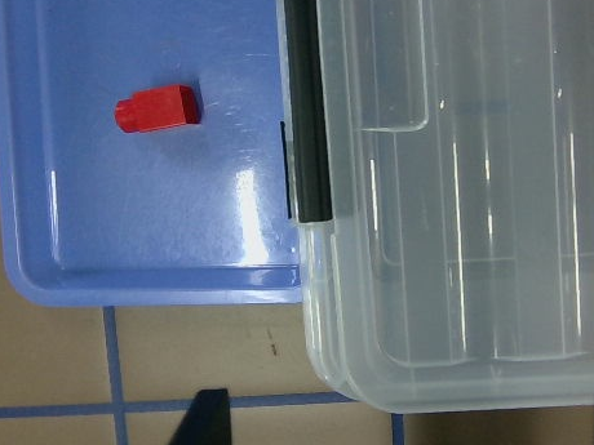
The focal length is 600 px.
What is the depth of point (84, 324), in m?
0.505
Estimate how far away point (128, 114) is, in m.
0.461
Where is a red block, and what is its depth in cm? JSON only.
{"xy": [167, 106], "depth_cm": 45.7}
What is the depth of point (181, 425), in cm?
12.6
